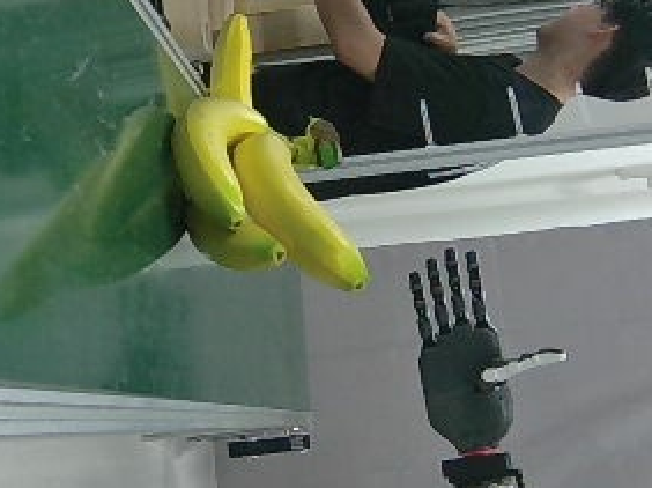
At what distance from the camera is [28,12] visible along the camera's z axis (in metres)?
0.472

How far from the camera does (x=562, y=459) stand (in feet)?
5.675

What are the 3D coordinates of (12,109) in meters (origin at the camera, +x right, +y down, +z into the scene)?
(-0.132, -0.057, 0.440)

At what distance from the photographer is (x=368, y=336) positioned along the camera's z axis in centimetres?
180.1

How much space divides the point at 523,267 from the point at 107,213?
4.217 feet

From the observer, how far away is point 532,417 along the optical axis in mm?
1745

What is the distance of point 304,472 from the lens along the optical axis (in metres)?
1.789

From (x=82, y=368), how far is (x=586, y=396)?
4.441ft

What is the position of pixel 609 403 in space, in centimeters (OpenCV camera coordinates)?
(44.6, 25.2, 173.3)

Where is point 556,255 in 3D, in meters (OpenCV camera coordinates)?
(0.375, 0.018, 1.779)

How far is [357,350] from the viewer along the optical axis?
1800 millimetres

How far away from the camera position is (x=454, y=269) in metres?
1.506

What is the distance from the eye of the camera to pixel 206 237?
827mm

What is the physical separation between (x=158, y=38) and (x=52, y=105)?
0.273 metres

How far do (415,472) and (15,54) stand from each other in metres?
1.421

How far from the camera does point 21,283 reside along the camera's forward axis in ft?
1.418

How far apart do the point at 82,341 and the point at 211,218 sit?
0.997 feet
